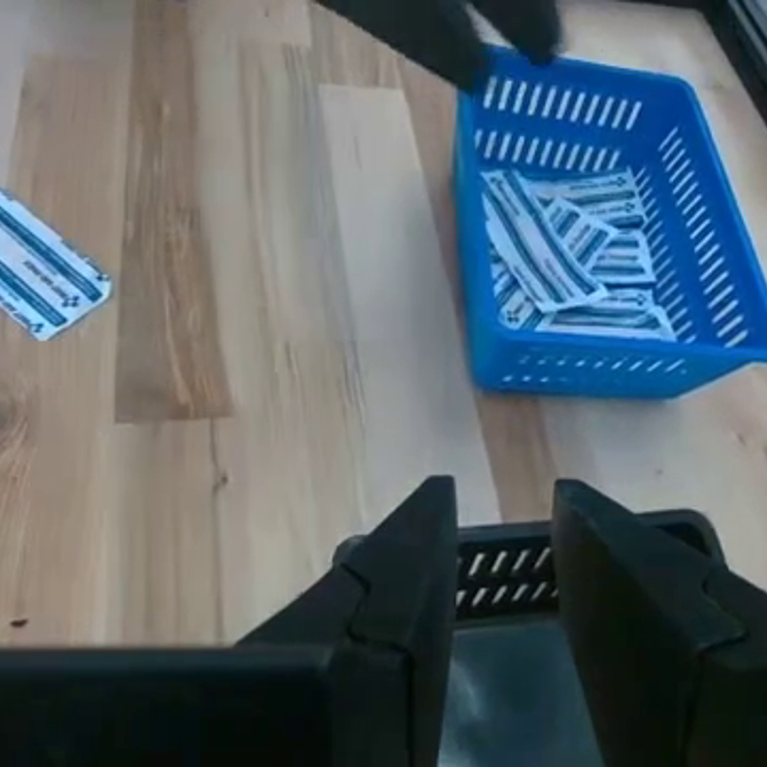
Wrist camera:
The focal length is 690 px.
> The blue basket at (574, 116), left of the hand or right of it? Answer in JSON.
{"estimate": "right"}
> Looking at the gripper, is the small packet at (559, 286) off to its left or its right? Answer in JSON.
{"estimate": "right"}
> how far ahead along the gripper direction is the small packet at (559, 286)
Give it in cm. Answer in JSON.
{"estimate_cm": 20.3}
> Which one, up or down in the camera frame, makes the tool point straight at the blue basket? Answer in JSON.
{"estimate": "up"}
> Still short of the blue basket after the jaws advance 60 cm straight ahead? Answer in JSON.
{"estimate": false}
